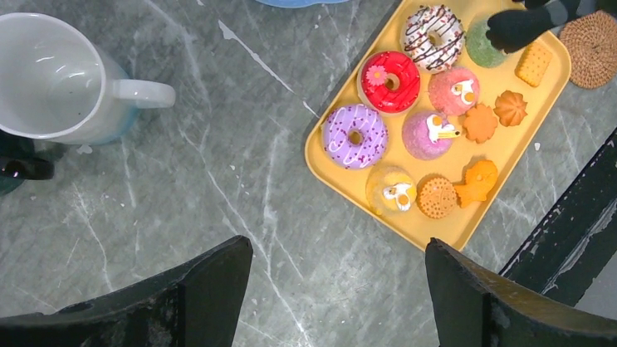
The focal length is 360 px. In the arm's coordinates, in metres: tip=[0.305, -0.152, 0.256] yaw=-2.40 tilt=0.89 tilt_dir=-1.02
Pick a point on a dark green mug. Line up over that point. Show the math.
Dark green mug: at (22, 166)
Spot straight below the gripper: (295, 211)
Gap right in the picture ≈ -0.213 m
Gap up in the picture ≈ 0.039 m
Picture right, in the arm's axes = (cos(yaw), sin(yaw)) = (cos(-2.40), sin(-2.40)) = (-0.737, -0.675)
Picture up, in the arm's axes = (-sin(yaw), cos(yaw)) = (0.675, -0.737)
Move = gap right × picture right + gap up × picture up = -0.213 × (-0.737, -0.675) + 0.039 × (0.675, -0.737) = (0.183, 0.115) m
New position = tip + move = (0.305, -0.152) + (0.183, 0.115) = (0.488, -0.037) m
Length of the move = √(0.183² + 0.115²) = 0.216 m
Lined up before the move (within 0.02 m)? 0.216 ≥ 0.02, so no
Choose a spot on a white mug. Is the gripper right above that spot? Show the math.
White mug: at (71, 100)
Spot straight below the gripper: (295, 211)
Gap right in the picture ≈ -0.206 m
Gap up in the picture ≈ 0.105 m
Picture right, in the arm's axes = (cos(yaw), sin(yaw)) = (cos(-2.40), sin(-2.40)) = (-0.737, -0.675)
Picture up, in the arm's axes = (-sin(yaw), cos(yaw)) = (0.675, -0.737)
Move = gap right × picture right + gap up × picture up = -0.206 × (-0.737, -0.675) + 0.105 × (0.675, -0.737) = (0.223, 0.062) m
New position = tip + move = (0.305, -0.152) + (0.223, 0.062) = (0.528, -0.090) m
Length of the move = √(0.223² + 0.062²) = 0.231 m
Lined up (within 0.02 m)? 0.231 ≥ 0.02, so no
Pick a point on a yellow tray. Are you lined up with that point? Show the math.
Yellow tray: at (502, 149)
Spot straight below the gripper: (295, 211)
Gap right in the picture ≈ 0.252 m
Gap up in the picture ≈ 0.075 m
Picture right, in the arm's axes = (cos(yaw), sin(yaw)) = (cos(-2.40), sin(-2.40)) = (-0.737, -0.675)
Picture up, in the arm's axes = (-sin(yaw), cos(yaw)) = (0.675, -0.737)
Move = gap right × picture right + gap up × picture up = 0.252 × (-0.737, -0.675) + 0.075 × (0.675, -0.737) = (-0.135, -0.225) m
New position = tip + move = (0.305, -0.152) + (-0.135, -0.225) = (0.170, -0.377) m
Length of the move = √((-0.135)² + (-0.225)²) = 0.262 m
Lined up (within 0.02 m)? 0.262 ≥ 0.02, so no
